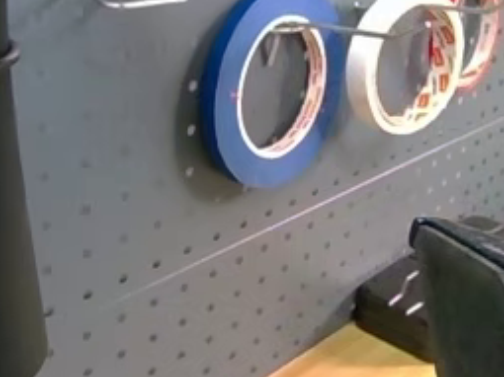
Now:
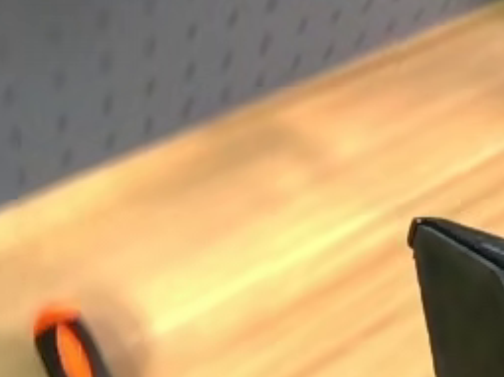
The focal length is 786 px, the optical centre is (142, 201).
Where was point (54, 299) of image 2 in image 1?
out of view
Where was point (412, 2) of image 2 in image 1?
[245, 361]
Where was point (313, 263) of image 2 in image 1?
out of view
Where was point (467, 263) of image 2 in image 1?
on the gripper
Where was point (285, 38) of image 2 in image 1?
out of view
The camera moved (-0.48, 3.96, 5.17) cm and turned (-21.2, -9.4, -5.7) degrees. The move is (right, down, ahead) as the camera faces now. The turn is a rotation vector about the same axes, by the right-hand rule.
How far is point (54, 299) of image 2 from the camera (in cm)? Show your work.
In image 1: out of view, so can't triangulate
Depth ~ 34.7 cm
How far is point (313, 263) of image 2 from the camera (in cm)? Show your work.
In image 1: out of view, so can't triangulate
Depth ~ 36.1 cm
